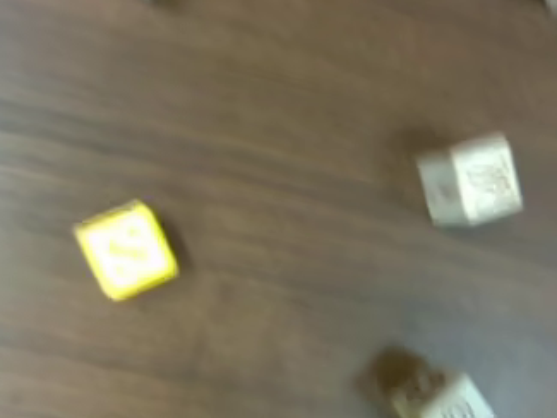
More than 60 mm wide: is that true of the yellow-faced cube at (122,240)?
no
